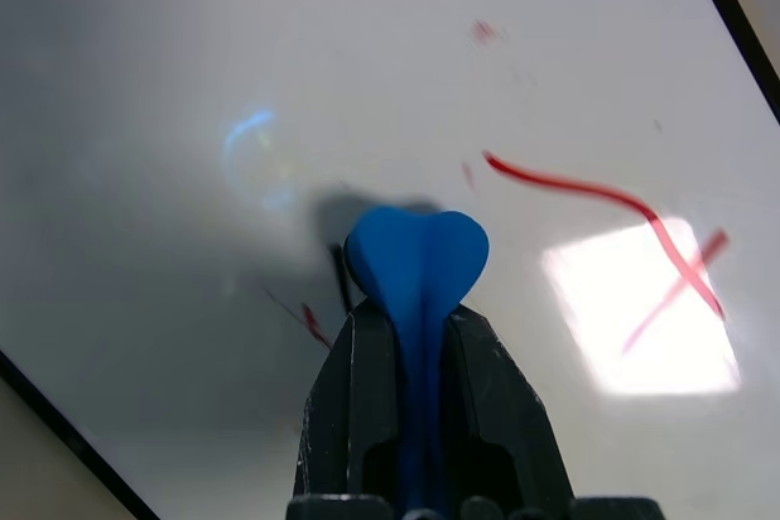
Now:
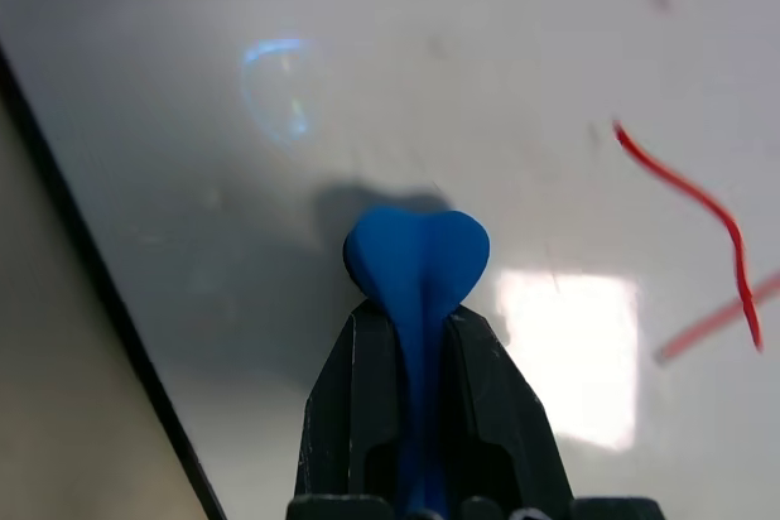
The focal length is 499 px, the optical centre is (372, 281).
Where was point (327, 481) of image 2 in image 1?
on the gripper
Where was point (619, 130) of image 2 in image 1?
[491, 161]
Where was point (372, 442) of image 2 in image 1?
on the gripper
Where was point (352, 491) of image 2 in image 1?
on the gripper
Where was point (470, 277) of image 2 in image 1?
on the gripper
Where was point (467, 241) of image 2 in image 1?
on the gripper
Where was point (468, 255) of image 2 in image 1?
on the gripper
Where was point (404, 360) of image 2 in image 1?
on the gripper
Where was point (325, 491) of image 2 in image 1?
on the gripper
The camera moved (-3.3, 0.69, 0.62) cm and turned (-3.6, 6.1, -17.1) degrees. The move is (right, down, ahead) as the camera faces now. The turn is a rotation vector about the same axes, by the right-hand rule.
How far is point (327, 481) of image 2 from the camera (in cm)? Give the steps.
Same point in image 1: it moves with the camera, so can't triangulate
Estimated depth ≈ 7.4 cm
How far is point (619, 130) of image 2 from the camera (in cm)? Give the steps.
Same point in image 1: (491, 161)
Lens distortion: small
Without the rotation = (491, 161) rotated by (3.6, -6.1, 17.1) degrees = (472, 163)
Disparity in x = 472 - 619 = -147 px
Pixels from centre = 472 - 372 = 100 px
Depth = (focal length × move right - pixels from centre × move ahead) / disparity = (499 × (-3.3) - 100 × 0.62) / (-147) = (-1646.7 - 62) / (-147) = -1708.7 / (-147) = 11.6 cm
